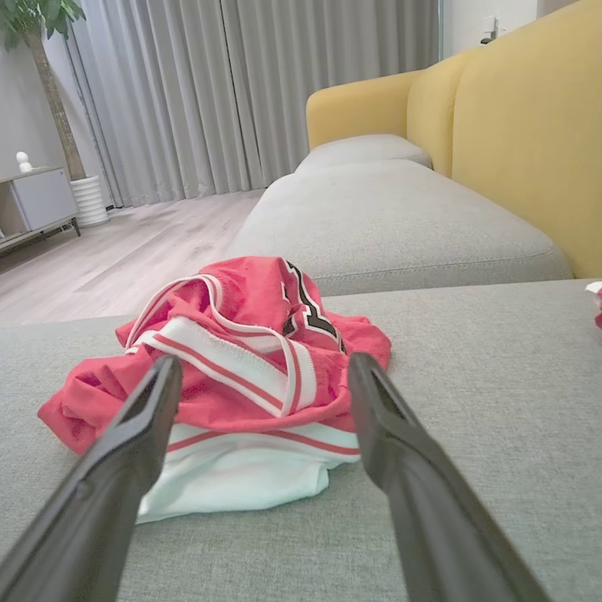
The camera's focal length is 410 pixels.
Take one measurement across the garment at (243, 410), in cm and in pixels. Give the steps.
Physical size ≈ 15.1 cm
Edges: (146, 304), (318, 492)
Size in the image = sqrt((318 - 146)^2 + (492 - 304)^2) = 255 px
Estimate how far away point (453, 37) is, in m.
2.406
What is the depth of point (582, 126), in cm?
56.7
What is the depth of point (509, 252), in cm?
57.3
